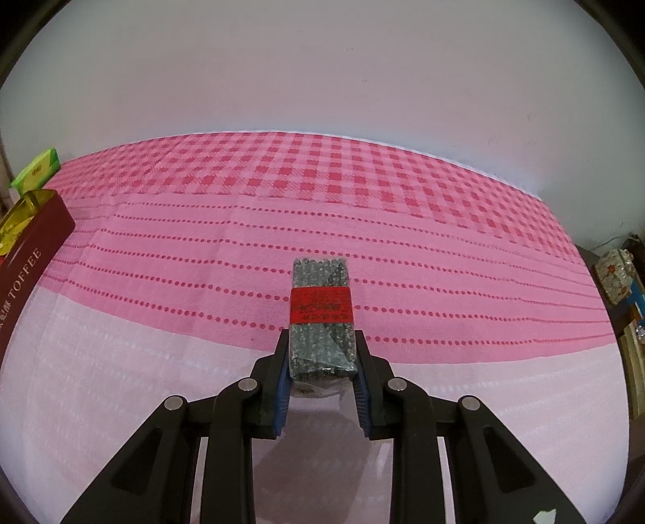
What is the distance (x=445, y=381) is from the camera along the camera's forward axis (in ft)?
0.40

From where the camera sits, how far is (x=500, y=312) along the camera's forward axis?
155 mm

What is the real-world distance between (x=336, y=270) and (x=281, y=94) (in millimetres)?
291

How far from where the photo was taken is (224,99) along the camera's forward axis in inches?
10.67

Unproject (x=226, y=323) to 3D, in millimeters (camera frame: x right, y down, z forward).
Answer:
(-54, 28, 134)

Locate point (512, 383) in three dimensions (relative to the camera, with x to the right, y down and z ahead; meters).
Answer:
(0.131, 0.075, 0.120)

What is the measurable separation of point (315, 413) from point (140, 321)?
0.12 metres

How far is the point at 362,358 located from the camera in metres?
0.09

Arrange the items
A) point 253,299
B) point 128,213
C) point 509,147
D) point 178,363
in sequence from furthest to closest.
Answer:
point 509,147
point 128,213
point 253,299
point 178,363

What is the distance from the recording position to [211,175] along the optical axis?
8.97 inches

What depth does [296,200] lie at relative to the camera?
20.8 centimetres

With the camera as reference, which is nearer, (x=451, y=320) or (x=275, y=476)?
(x=275, y=476)

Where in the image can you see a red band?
(321, 315)

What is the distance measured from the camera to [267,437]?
0.06m

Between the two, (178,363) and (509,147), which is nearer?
(178,363)

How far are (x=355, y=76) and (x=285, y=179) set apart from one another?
18.1 centimetres

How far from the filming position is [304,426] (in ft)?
0.34

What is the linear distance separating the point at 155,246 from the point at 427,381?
0.21m
